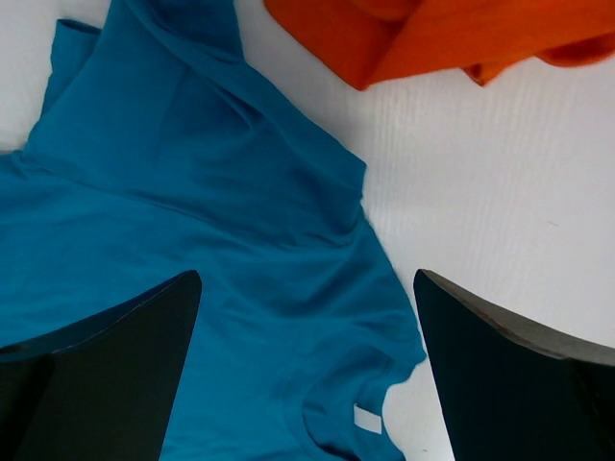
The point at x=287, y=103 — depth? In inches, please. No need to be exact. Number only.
7
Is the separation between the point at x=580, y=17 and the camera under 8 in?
yes
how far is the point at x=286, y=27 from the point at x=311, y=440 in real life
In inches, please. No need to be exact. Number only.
12
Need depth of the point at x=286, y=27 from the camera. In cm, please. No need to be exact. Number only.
17
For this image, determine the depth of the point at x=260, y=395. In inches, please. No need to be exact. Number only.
11
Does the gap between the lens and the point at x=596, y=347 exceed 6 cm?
yes
